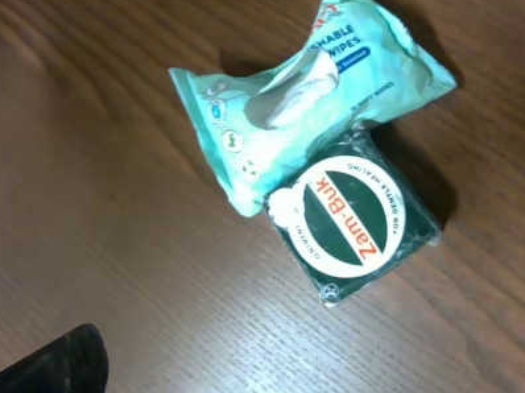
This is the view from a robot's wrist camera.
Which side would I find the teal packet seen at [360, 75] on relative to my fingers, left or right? Easy: right.
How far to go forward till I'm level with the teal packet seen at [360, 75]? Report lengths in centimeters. It's 11.6 centimeters.
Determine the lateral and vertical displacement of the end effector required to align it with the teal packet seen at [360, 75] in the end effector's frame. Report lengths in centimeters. The gripper should go 1.9 centimeters right and 4.2 centimeters up.
